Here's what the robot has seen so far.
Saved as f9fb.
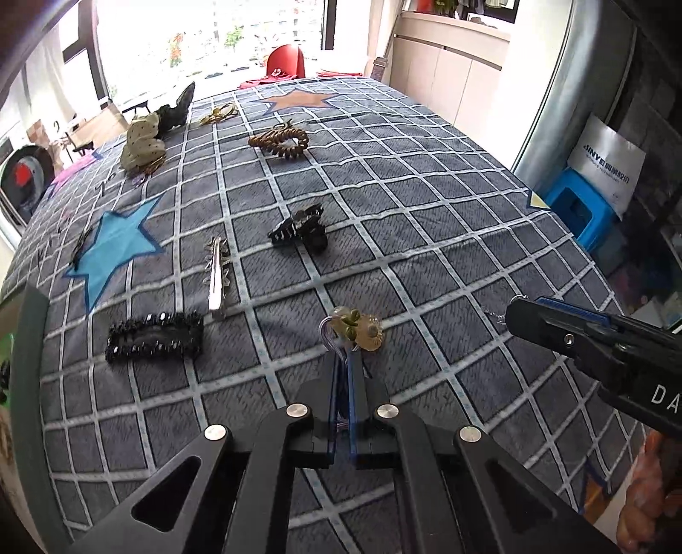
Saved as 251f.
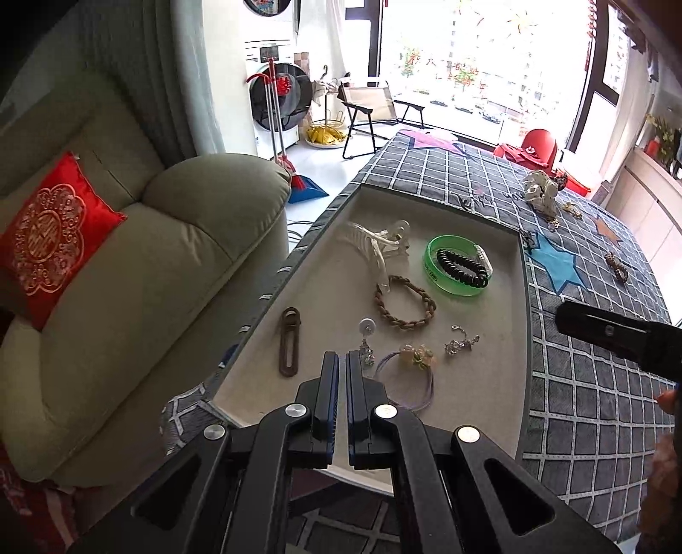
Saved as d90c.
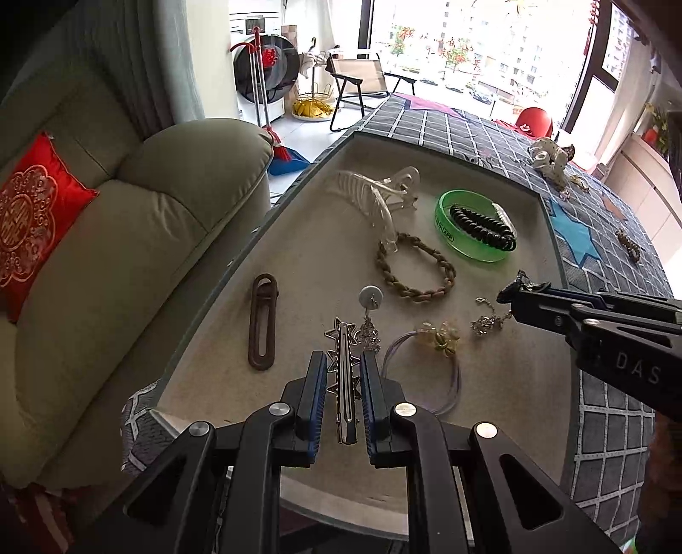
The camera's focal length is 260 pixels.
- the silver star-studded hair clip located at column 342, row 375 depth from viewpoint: 115 mm
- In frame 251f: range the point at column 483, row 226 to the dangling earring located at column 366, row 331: 206 mm
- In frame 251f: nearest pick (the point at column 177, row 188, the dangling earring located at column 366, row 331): The dangling earring located at column 366, row 331
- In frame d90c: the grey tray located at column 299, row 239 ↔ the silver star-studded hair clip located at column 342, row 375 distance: 110 mm
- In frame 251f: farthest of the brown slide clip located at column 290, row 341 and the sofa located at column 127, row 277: The sofa
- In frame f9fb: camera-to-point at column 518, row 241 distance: 191 mm
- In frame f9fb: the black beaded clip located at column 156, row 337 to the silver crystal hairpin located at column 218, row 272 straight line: 56 mm
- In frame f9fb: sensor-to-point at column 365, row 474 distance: 103 mm
